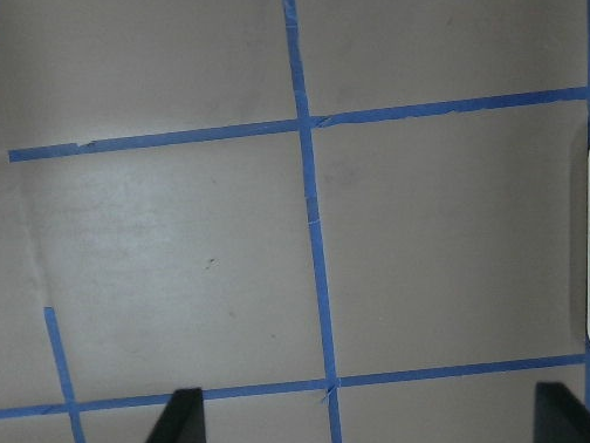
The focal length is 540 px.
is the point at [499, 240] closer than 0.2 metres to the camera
no
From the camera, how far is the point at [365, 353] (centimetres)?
approx. 49.8 centimetres
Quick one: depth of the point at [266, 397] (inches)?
approx. 20.3 inches
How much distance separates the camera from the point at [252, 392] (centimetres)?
approx. 51.4 centimetres
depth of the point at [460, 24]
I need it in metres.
approx. 0.418 metres
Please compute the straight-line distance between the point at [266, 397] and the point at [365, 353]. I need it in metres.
approx. 0.103 metres
